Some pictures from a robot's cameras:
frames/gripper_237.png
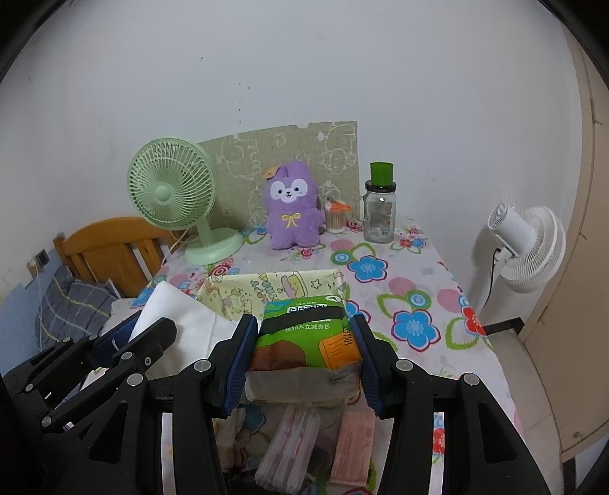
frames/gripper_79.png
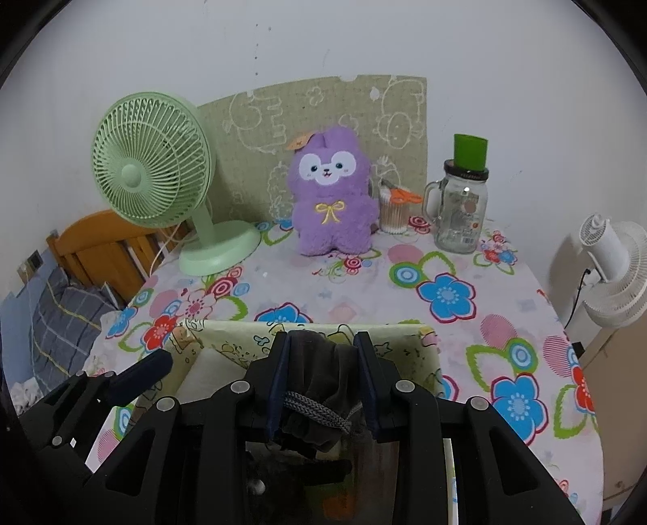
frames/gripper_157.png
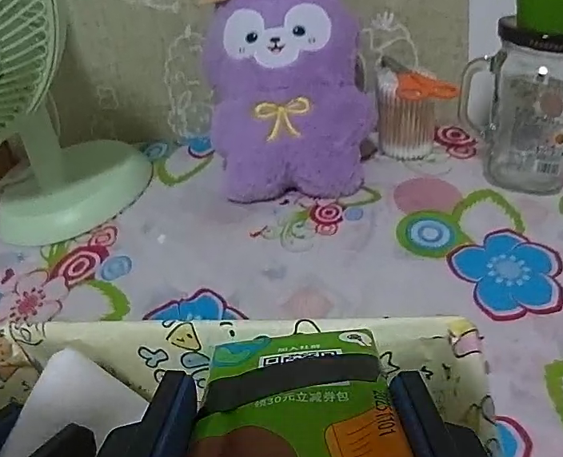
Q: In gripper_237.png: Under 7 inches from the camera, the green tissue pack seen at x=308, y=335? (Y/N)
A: Y
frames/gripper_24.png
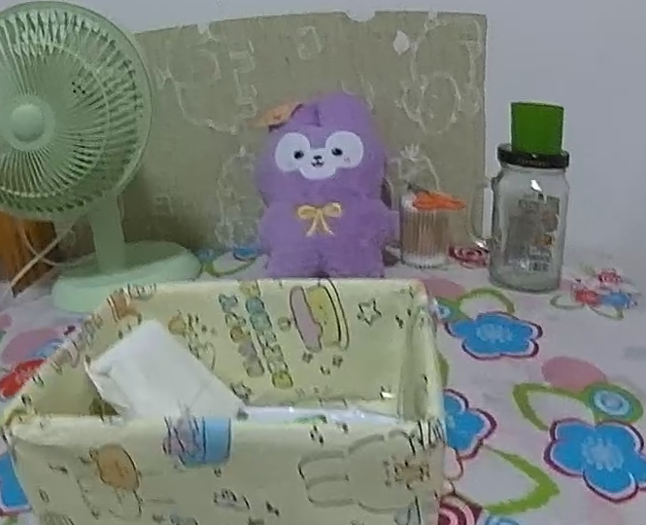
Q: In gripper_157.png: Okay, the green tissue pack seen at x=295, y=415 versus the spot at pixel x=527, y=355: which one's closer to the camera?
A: green tissue pack seen at x=295, y=415
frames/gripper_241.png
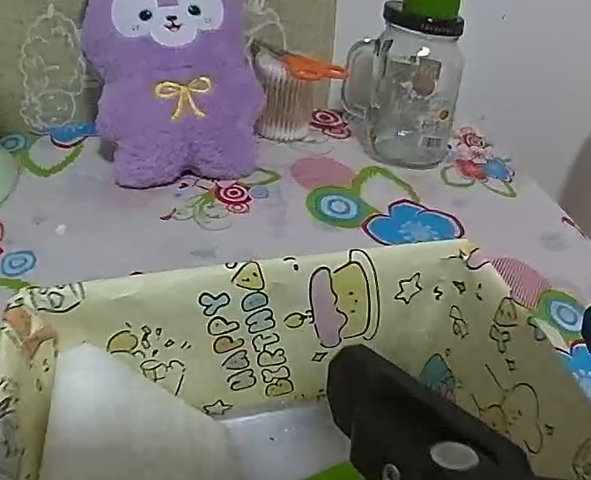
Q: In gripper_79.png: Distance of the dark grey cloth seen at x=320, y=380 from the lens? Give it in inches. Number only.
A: 4.2
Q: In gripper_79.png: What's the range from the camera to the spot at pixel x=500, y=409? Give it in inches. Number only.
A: 6.7
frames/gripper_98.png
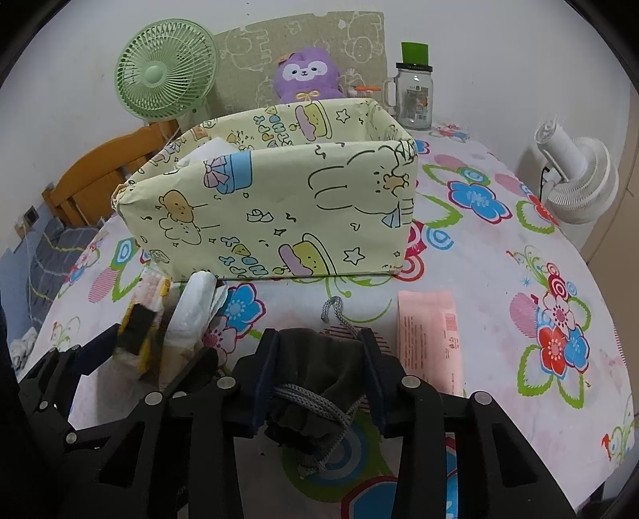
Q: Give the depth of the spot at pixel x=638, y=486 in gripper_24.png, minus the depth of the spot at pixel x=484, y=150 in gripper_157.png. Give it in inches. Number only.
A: -5.6
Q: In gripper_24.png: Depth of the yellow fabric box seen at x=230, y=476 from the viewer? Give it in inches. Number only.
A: 9.1
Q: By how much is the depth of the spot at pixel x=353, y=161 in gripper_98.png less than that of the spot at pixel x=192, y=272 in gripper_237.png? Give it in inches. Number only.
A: 16.7
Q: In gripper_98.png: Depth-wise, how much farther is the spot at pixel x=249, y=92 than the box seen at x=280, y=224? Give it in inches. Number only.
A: 13.0
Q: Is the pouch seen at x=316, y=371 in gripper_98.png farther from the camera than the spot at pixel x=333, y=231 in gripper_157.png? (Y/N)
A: N
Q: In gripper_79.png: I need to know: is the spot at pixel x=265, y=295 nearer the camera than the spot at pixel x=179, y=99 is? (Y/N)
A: N
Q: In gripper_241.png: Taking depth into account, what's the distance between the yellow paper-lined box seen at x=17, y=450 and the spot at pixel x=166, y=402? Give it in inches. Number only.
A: 3.0
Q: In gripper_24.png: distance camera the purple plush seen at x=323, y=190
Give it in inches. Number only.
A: 23.6
